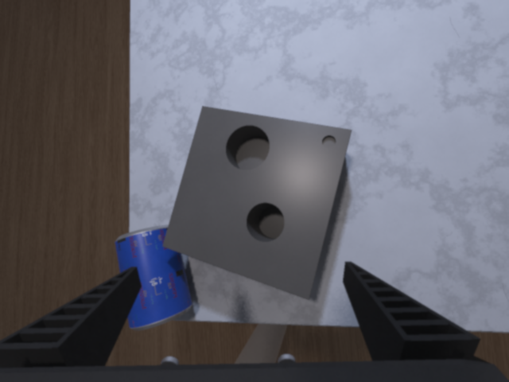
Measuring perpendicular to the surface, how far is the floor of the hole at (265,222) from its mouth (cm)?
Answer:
5.2 cm
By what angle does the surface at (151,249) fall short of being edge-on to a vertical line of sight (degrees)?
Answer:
48°
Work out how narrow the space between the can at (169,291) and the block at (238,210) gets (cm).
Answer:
0.9 cm
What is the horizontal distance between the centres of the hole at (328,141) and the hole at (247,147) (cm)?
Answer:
8.3 cm
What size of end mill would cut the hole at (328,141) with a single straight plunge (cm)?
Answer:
1.3 cm
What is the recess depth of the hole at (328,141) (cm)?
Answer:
0.5 cm
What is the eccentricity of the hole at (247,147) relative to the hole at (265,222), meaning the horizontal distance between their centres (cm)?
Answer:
8.1 cm
